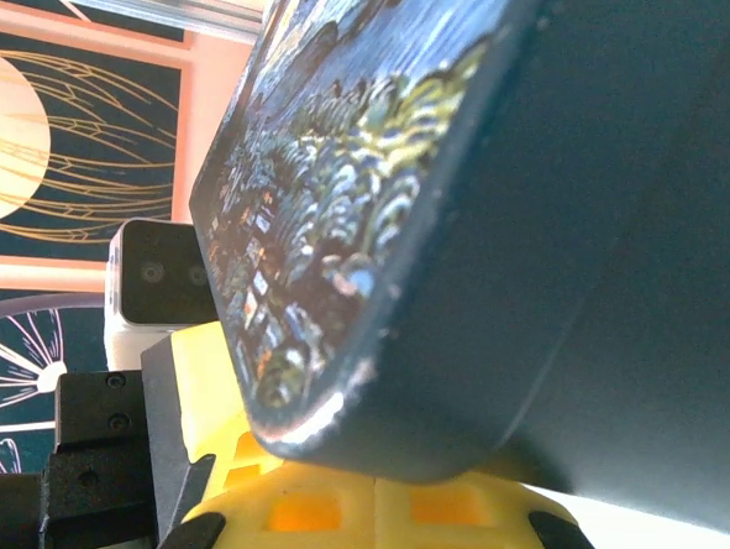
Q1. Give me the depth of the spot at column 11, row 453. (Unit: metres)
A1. Roughly 0.604 m.

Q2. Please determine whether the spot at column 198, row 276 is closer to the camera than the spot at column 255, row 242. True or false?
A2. false

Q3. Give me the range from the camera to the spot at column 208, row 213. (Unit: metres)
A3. That's 0.117 m.

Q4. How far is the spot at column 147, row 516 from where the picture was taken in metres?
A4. 0.147 m or so.

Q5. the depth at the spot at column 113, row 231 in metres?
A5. Close to 0.683 m.

